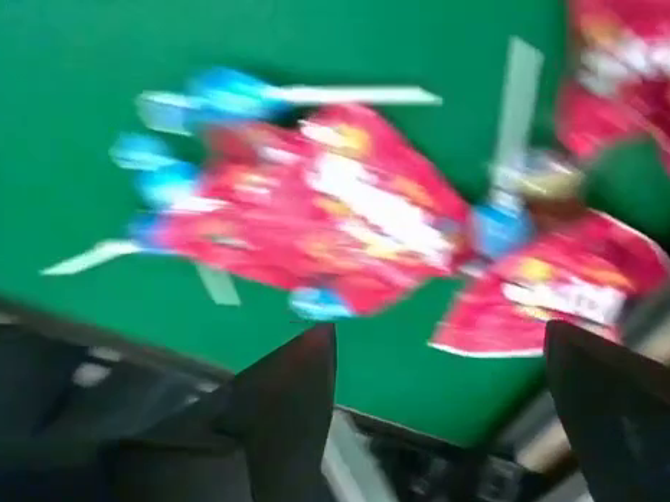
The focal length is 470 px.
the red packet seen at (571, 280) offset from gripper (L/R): right: 5 cm
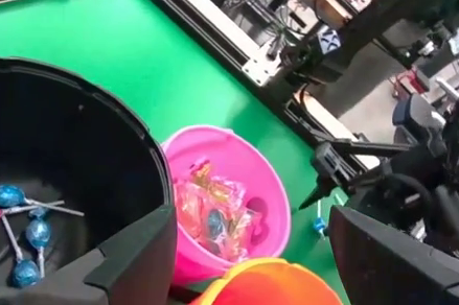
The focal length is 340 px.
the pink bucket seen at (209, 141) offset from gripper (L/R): left: 3 cm
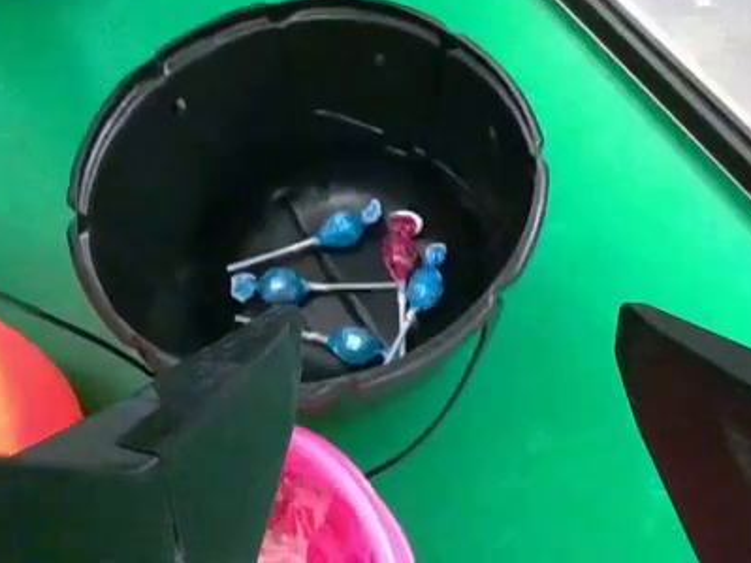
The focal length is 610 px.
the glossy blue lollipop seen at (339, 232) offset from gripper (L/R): left: 5 cm
